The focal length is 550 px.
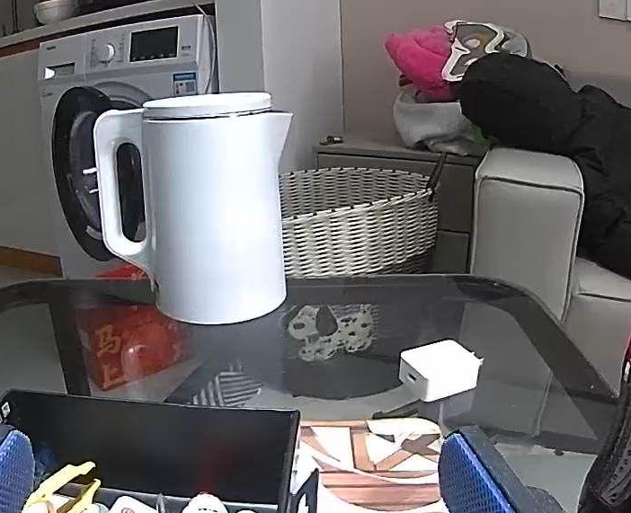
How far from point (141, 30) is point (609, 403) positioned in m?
1.313

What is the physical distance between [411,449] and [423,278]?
33.4 cm

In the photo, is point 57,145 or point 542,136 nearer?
point 542,136

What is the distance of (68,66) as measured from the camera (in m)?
1.386

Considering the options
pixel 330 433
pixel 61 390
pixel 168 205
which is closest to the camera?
pixel 330 433

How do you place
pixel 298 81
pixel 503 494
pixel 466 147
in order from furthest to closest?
pixel 298 81, pixel 466 147, pixel 503 494

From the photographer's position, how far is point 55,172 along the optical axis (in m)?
1.500

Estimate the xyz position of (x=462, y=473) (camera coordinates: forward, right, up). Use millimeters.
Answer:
(101, 30, -42)

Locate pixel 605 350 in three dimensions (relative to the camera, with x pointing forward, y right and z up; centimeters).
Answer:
(86.8, 51.6, -15.6)

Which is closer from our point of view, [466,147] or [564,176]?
[564,176]

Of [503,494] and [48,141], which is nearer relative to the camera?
[503,494]

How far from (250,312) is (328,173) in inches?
32.80

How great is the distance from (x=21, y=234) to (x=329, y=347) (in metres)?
1.785

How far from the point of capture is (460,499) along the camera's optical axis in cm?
10.1

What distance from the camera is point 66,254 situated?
159.9cm

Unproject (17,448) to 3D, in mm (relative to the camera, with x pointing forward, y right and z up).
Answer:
(94, -59, -38)

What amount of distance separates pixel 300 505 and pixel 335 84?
1558 mm

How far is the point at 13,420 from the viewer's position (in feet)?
0.933

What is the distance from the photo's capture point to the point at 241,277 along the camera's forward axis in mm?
548

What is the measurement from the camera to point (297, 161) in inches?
57.50

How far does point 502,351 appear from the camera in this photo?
0.497 meters

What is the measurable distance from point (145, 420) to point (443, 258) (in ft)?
3.698

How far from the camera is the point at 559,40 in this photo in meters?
1.400
